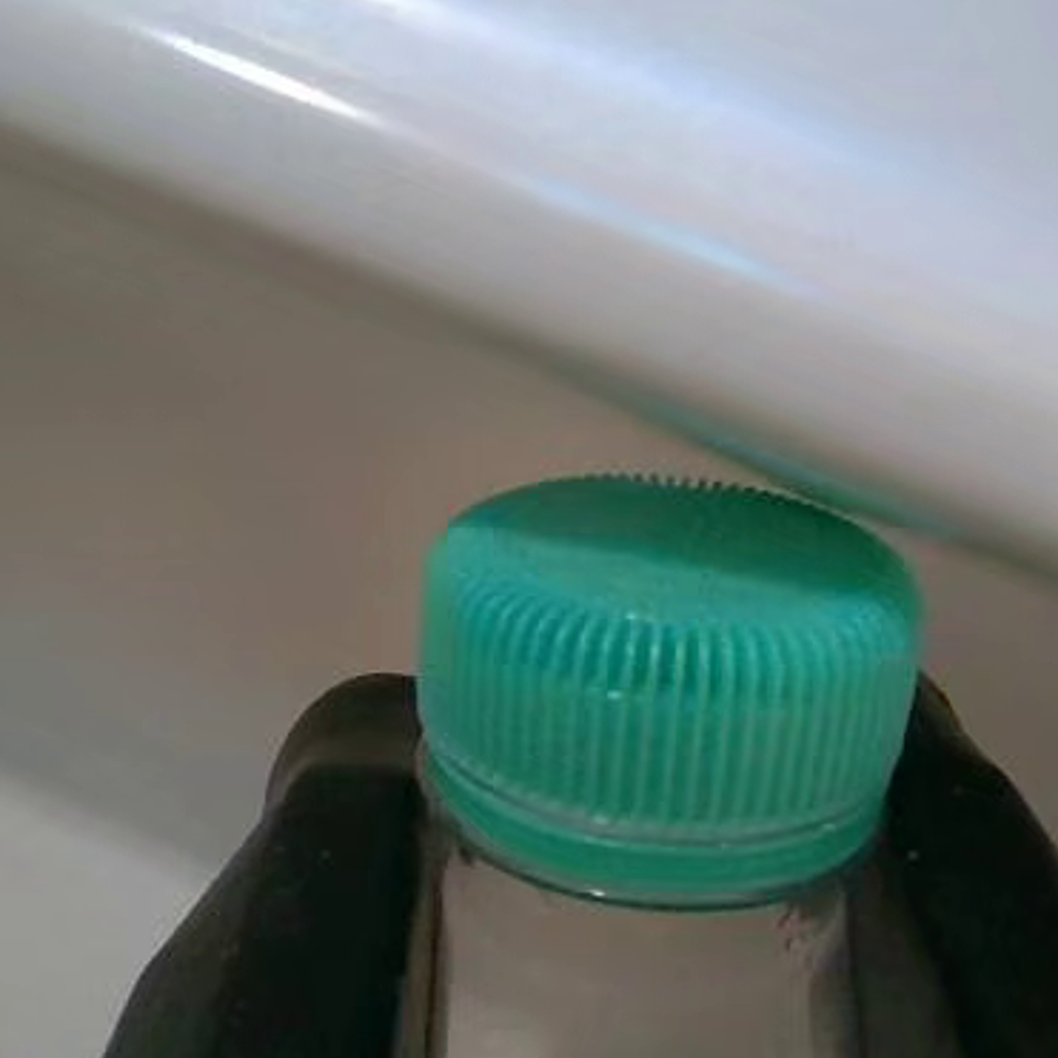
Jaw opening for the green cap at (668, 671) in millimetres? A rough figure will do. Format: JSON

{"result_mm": 29}

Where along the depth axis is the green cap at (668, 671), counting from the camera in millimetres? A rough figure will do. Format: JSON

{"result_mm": 60}

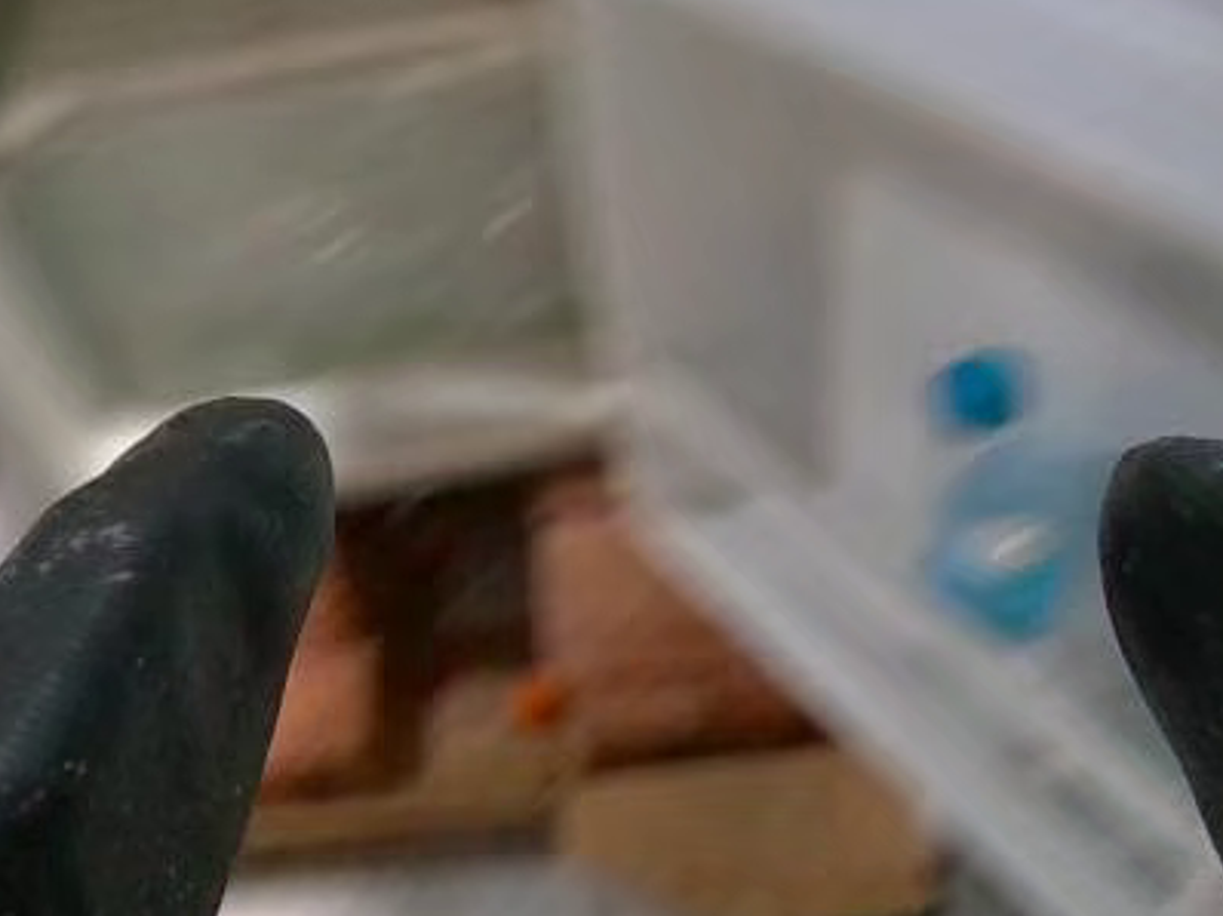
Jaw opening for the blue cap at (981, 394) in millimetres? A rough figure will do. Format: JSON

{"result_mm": 34}

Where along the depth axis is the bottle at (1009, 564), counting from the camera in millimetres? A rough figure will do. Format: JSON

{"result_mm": 475}

